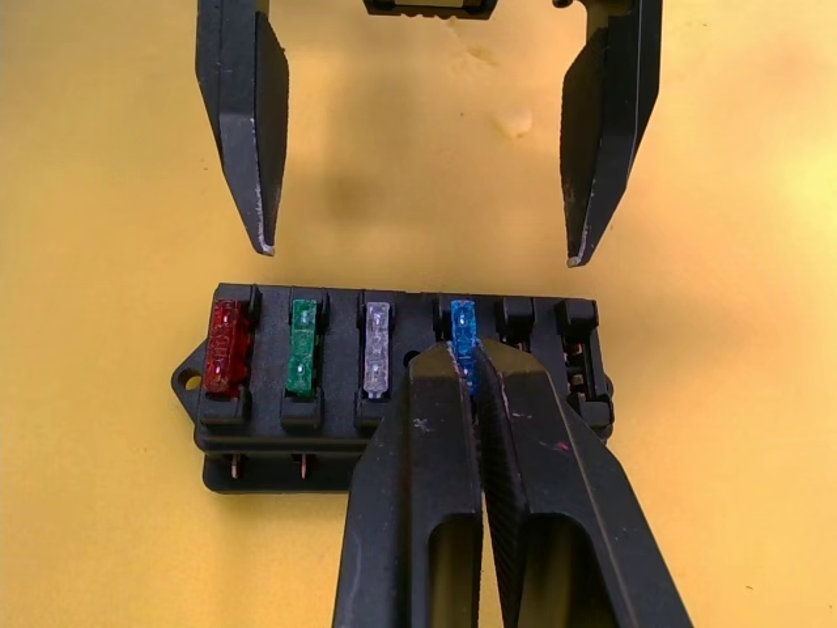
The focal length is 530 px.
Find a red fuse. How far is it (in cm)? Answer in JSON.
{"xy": [228, 343], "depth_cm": 11.8}
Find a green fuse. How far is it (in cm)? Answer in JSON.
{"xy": [304, 321], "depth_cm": 12.2}
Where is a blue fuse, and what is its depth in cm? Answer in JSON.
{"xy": [463, 314], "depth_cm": 11.9}
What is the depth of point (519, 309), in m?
0.130
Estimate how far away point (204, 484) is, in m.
0.123
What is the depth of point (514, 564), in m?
0.063
